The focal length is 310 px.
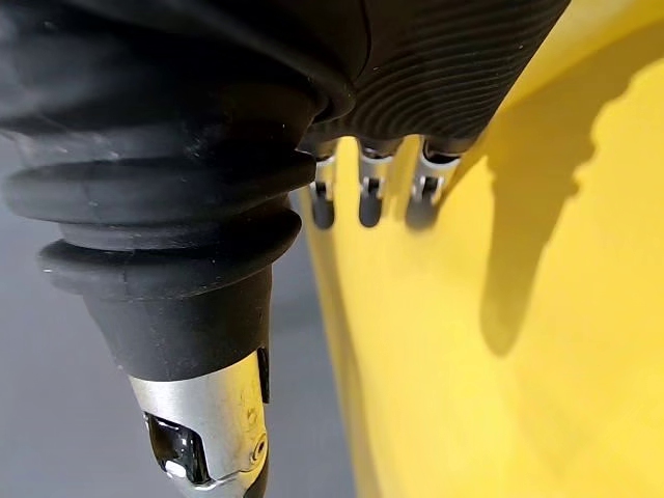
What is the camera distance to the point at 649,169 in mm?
90

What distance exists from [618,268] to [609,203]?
0.021 meters

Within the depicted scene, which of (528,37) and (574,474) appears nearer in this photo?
(528,37)

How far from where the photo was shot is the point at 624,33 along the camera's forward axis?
0.092m

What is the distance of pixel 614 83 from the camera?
0.097m

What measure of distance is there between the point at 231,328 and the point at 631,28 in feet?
0.469

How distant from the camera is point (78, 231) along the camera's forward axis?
5.5 cm

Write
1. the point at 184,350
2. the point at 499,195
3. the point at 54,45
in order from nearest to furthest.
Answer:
the point at 54,45, the point at 184,350, the point at 499,195

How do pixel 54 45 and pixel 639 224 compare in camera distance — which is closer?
pixel 54 45

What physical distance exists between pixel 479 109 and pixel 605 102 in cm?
4.6

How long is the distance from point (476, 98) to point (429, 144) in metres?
0.032

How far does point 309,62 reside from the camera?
0.178 ft

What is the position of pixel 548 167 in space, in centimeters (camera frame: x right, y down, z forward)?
(8.6, -3.7, 12.0)

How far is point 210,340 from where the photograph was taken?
67mm

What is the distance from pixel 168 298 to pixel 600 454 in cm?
14.5

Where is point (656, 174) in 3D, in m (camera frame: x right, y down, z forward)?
(0.097, -0.026, 0.089)

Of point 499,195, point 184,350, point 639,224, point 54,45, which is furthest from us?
point 499,195

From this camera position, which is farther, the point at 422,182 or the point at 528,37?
the point at 422,182

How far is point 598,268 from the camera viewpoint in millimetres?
105

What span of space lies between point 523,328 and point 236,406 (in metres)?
0.122

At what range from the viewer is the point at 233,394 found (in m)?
0.076

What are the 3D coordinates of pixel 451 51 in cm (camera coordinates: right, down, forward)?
(2.9, -4.9, 7.2)

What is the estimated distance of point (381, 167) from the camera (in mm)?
144
